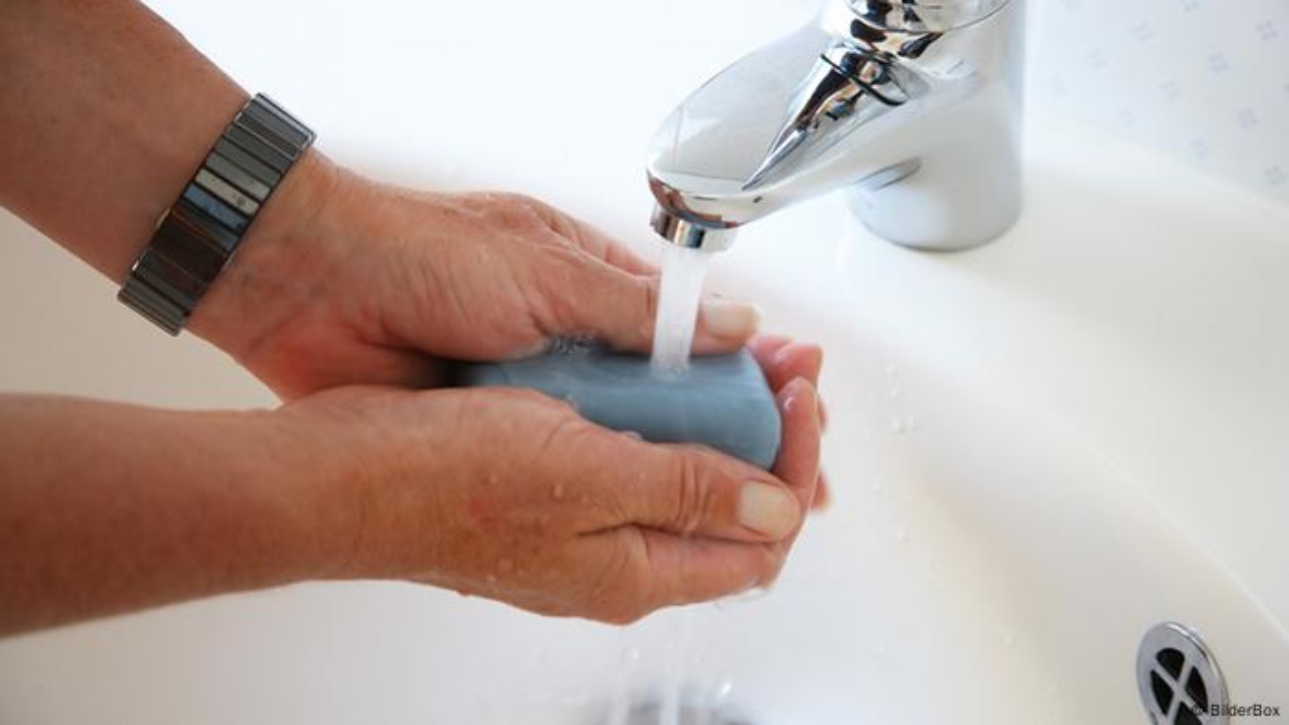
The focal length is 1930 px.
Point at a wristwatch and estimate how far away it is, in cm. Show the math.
Pixel: (214, 212)
Endpoints: (144, 315), (284, 111)
Size in pixels = sqrt((284 - 144)^2 + (315 - 111)^2) = 247 px
Actual size: about 6.2 cm
Distance = focal length * actual size / size in pixels = 1930 * 6.2 / 247 = 48.4 cm
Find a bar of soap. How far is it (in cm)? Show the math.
Pixel: (656, 398)
Endpoints: (464, 365), (778, 420)
Size in pixels = sqrt((778 - 464)^2 + (420 - 365)^2) = 319 px
Actual size: about 8.0 cm
Distance = focal length * actual size / size in pixels = 1930 * 8.0 / 319 = 48.4 cm
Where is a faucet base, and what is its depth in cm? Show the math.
Pixel: (938, 205)
Endpoints: (851, 208), (1019, 203)
Size in pixels = sqrt((1019 - 851)^2 + (208 - 203)^2) = 168 px
Actual size: about 4.7 cm
Distance = focal length * actual size / size in pixels = 1930 * 4.7 / 168 = 54.0 cm
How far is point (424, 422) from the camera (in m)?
0.455
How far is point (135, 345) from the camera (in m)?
0.583
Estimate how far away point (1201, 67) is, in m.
0.541
